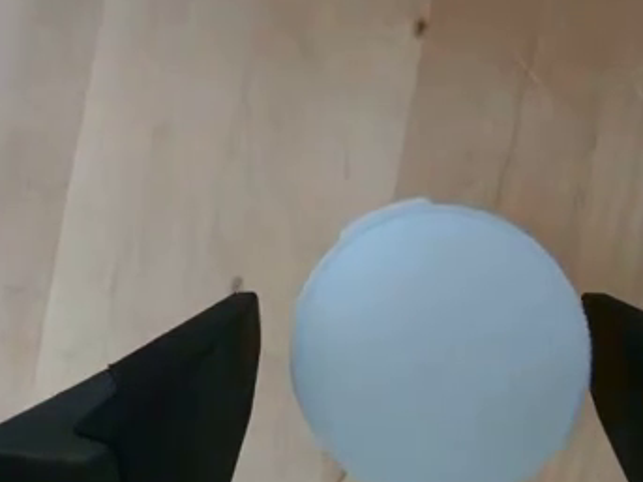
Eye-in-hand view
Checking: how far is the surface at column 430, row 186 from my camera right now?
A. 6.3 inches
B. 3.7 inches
A
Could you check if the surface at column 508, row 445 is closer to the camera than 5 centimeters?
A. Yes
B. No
B
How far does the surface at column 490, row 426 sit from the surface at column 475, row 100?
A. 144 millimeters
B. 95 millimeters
B
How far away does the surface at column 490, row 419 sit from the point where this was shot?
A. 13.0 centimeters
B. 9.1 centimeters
B
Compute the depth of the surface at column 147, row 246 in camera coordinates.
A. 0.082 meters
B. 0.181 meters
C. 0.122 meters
B
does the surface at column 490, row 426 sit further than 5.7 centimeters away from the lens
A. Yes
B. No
A
